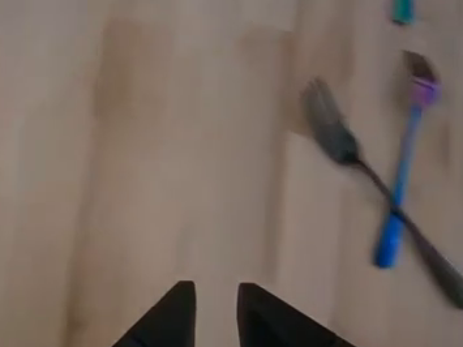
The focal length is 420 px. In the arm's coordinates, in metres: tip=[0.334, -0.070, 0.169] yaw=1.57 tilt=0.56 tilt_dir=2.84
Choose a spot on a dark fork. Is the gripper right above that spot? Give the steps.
Dark fork: at (335, 141)
Spot straight below the gripper: (152, 308)
Error right in the picture: about 0.133 m
Error up in the picture: about 0.120 m
Picture right, in the arm's axes = (cos(yaw), sin(yaw)) = (cos(1.57), sin(1.57)) = (0.001, 1.000)
Picture up, in the arm's axes = (-sin(yaw), cos(yaw)) = (-1.000, 0.001)
Move = error right * picture right + error up * picture up = 0.133 * (0.001, 1.000) + 0.120 * (-1.000, 0.001) = (-0.120, 0.133) m
New position = tip + move = (0.334, -0.070) + (-0.120, 0.133) = (0.214, 0.063) m
Distance to move = sqrt((-0.120)^2 + 0.133^2) = 0.179 m
Lined up (within 0.02 m)? 0.179 >= 0.02, so no
